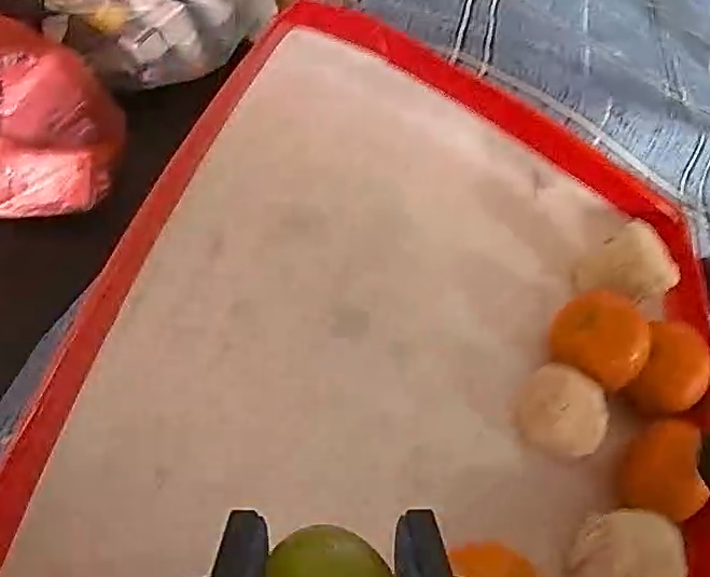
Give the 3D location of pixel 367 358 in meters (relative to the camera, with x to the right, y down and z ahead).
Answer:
(0.004, 0.021, 0.200)

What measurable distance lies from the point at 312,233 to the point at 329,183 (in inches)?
0.99

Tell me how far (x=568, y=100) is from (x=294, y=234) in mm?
187

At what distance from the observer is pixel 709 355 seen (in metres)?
0.232

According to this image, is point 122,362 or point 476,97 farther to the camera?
point 476,97

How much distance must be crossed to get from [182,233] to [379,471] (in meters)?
0.091

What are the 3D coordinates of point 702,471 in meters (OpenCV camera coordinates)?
(0.085, 0.042, 0.142)

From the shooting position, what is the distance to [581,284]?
0.851 feet

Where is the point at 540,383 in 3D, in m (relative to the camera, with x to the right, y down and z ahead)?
(0.060, 0.030, 0.207)

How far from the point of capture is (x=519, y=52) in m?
0.343

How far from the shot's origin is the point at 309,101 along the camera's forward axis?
0.833 ft

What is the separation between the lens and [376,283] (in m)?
0.218

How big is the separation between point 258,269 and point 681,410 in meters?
0.157

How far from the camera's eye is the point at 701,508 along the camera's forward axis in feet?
0.652

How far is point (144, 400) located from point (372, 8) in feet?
0.877

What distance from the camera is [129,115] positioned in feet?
2.323

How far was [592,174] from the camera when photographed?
0.284 m

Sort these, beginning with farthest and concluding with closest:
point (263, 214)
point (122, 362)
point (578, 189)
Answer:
point (578, 189) > point (263, 214) > point (122, 362)

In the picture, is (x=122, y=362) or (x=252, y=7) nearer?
(x=122, y=362)

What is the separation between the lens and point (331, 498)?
170 millimetres

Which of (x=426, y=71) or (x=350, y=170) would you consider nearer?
(x=350, y=170)

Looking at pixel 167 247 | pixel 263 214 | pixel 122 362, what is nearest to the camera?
pixel 122 362

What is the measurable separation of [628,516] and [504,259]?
0.111 metres
